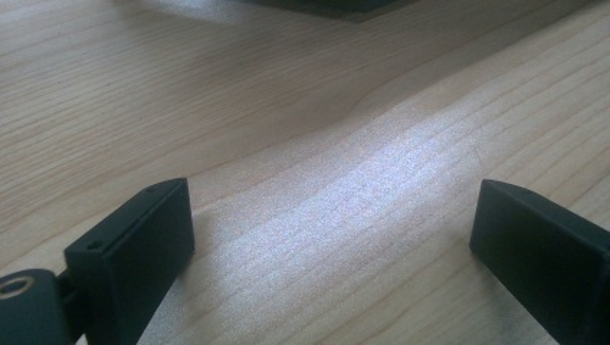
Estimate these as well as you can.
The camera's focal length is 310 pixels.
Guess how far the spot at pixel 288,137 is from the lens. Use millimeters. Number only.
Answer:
143
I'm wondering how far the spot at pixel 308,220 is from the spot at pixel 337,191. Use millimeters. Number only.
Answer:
17
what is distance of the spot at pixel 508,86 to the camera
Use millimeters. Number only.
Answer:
155
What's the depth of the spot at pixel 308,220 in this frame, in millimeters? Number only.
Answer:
123
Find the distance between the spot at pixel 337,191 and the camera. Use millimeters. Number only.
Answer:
129
